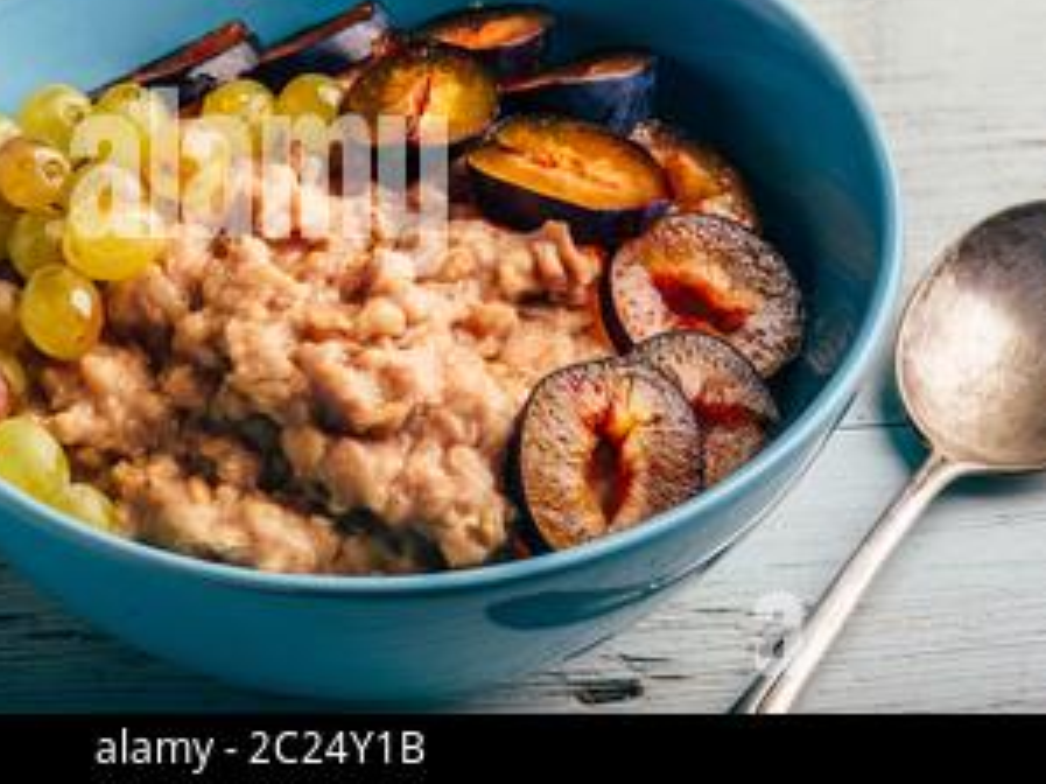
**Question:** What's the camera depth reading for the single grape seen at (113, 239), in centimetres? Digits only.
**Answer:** 52.6

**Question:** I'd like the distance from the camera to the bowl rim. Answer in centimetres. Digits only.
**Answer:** 47.9

